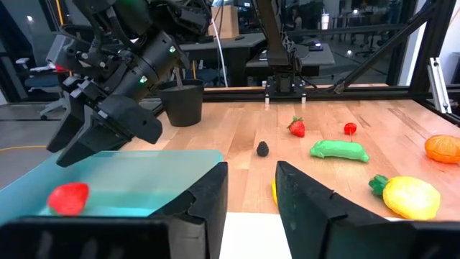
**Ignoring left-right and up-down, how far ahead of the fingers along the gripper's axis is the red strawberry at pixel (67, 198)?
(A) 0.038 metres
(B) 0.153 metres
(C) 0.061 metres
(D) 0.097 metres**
(B) 0.153 metres

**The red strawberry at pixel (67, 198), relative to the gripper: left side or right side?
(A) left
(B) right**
(A) left

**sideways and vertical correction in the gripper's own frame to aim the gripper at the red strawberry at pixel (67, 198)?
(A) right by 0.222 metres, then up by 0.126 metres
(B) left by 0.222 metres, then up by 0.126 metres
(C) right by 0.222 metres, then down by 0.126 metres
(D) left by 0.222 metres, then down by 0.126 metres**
(D) left by 0.222 metres, then down by 0.126 metres

